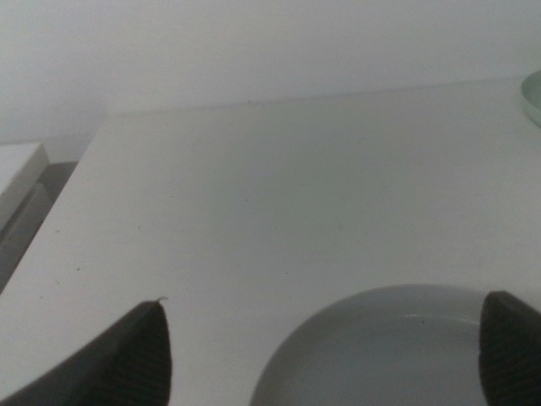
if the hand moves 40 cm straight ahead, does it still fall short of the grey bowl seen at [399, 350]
No
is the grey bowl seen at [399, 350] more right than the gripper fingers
Yes
